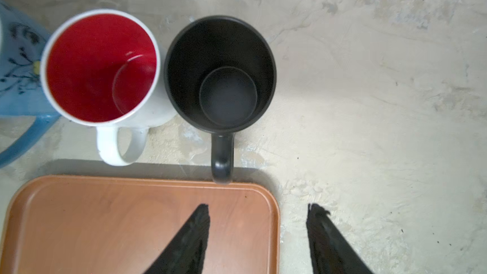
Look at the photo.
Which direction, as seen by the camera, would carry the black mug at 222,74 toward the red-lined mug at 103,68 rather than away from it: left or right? left
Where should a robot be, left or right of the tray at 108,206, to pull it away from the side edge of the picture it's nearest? right
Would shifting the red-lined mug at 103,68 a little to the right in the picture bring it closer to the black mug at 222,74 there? yes
